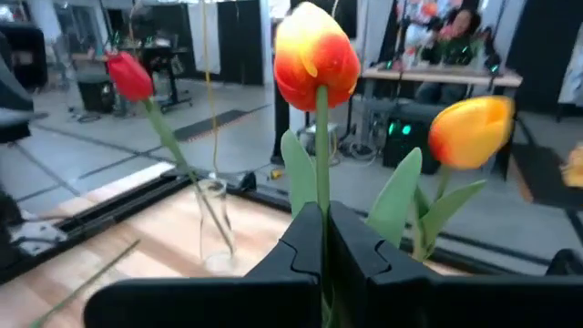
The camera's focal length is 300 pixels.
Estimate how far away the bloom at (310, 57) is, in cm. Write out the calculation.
Actual size ≈ 2.9 cm
Edge pixels: (275, 74), (349, 40)
Size in pixels = √((349 - 275)² + (74 - 40)²) = 81 px
Depth = focal length · actual size / size in pixels = 300 · 2.9 / 81 = 10.7 cm
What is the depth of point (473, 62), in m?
2.762
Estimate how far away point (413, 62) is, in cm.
302.7
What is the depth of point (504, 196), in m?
2.313
